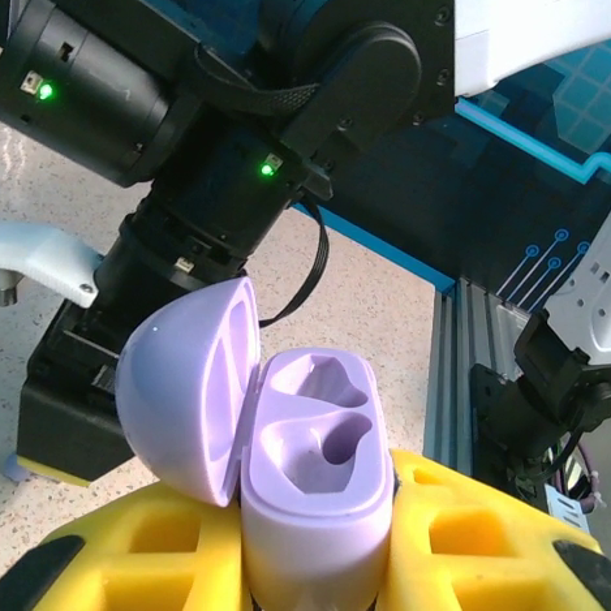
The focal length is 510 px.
1. Would turning the camera left reduce the error in centring the hinged lid?
yes
2. If you counted objects on each side of the photo's vertical midline, which side's count, left or right, would leave out the hinged lid?
right
